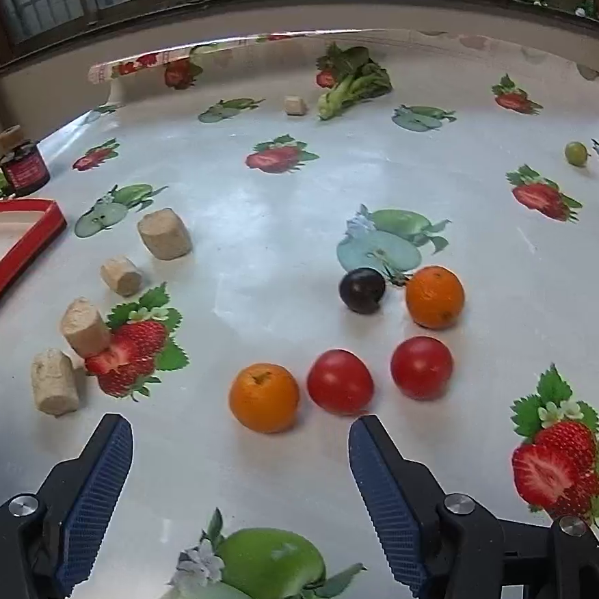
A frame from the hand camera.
(1) I'd like to know the width of the red tomato located at (x=338, y=380).
Solution: About 34 mm.
(2) I'd like to know the distance between the red tomato located at (x=338, y=380) and the small green fruit located at (x=270, y=565).
Solution: It's about 93 mm.
(3) please estimate depth for the small green fruit located at (x=270, y=565)
Solution: Roughly 163 mm from the viewpoint.
